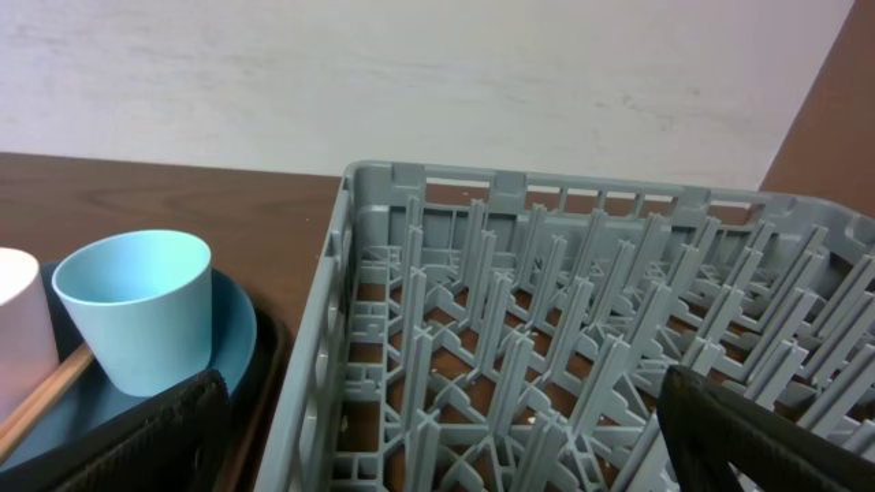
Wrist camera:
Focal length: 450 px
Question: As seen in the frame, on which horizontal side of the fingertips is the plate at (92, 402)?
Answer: Left

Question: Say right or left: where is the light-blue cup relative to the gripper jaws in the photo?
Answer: Left

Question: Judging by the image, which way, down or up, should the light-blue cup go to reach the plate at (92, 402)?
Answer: Down

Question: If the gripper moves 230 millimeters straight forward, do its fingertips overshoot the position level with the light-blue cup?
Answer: Yes

